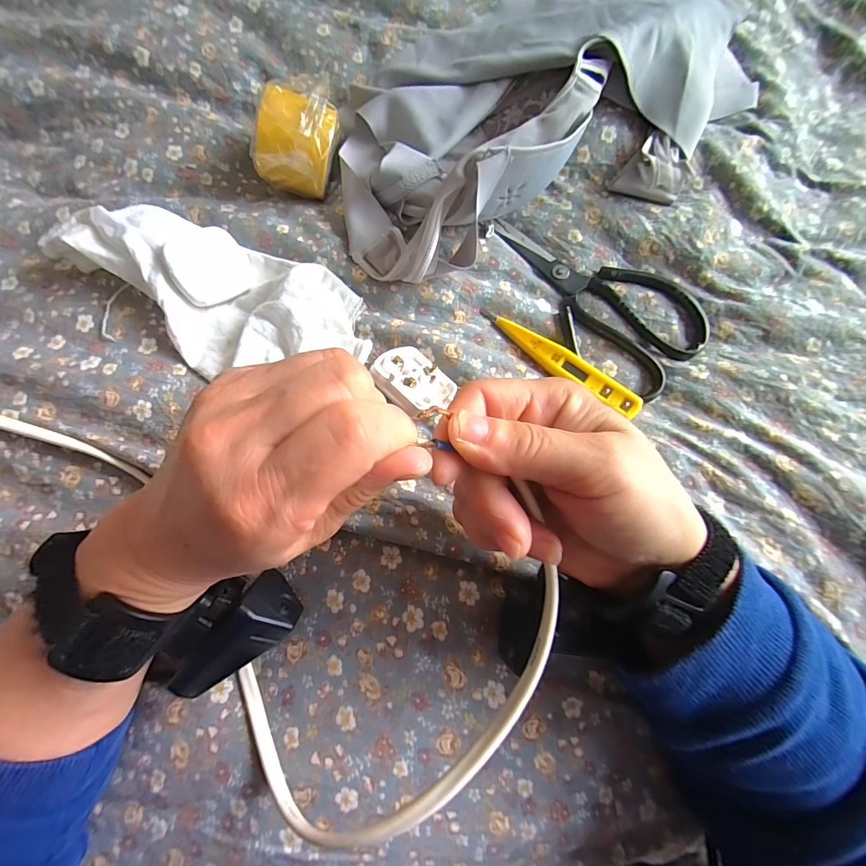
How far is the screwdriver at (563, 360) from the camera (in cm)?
26.4
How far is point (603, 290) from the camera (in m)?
0.28
